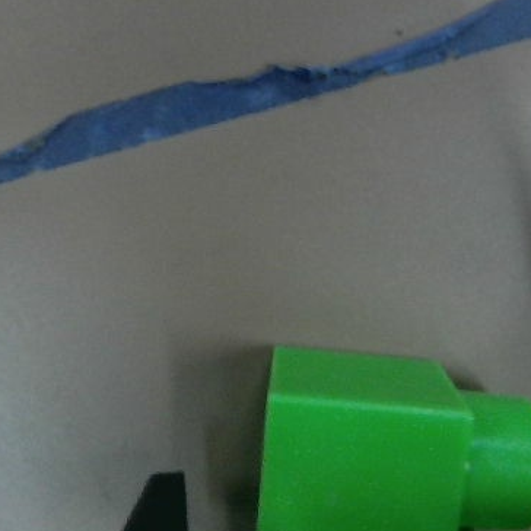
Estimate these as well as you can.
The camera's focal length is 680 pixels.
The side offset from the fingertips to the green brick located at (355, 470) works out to 4 millimetres to the left.
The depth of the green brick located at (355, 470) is 124 millimetres.
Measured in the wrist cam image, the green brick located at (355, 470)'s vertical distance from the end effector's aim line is 21 millimetres up.
